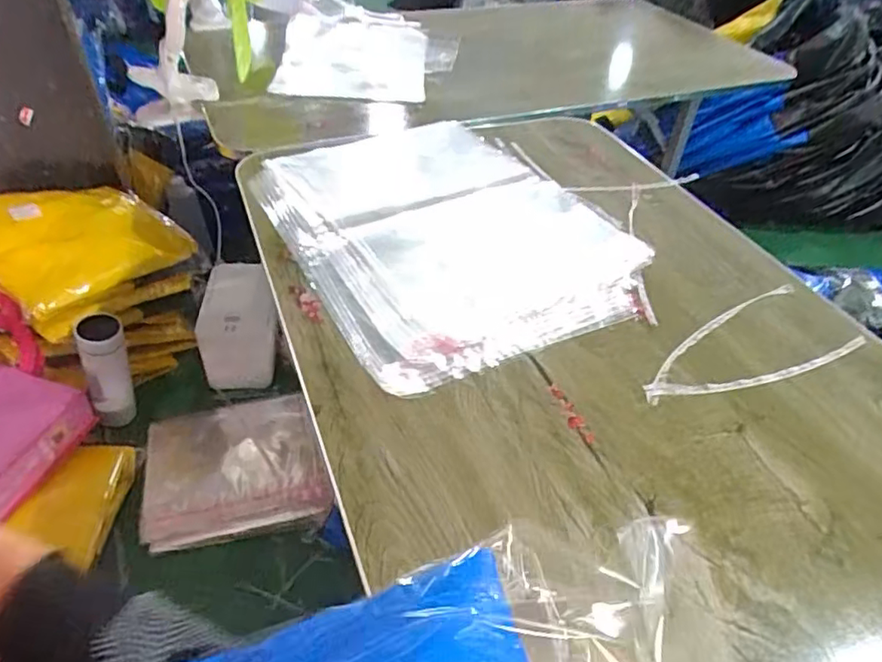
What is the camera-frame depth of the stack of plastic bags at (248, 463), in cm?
96.9
